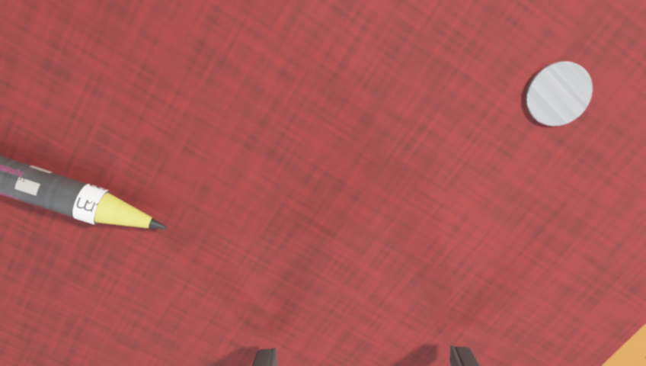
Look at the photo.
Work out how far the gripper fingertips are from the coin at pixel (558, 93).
about 0.120 m
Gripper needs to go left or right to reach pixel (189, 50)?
left
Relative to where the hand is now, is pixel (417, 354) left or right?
right
